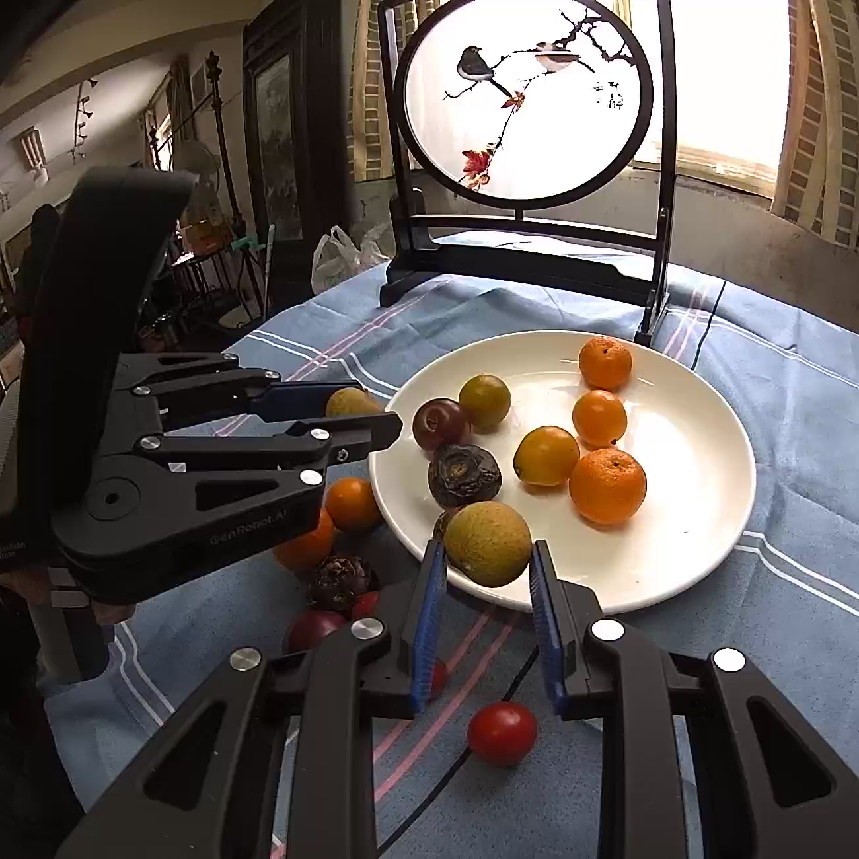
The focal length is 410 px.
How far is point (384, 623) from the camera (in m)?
0.08
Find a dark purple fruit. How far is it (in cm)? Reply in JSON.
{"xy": [439, 421], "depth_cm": 26.0}
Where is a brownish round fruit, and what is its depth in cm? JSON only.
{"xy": [546, 457], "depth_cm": 23.9}
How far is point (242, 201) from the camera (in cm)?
148.7
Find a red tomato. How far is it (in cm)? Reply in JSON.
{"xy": [502, 732], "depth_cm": 13.8}
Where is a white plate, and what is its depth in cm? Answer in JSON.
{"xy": [685, 437], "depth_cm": 27.7}
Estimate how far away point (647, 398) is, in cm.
30.9
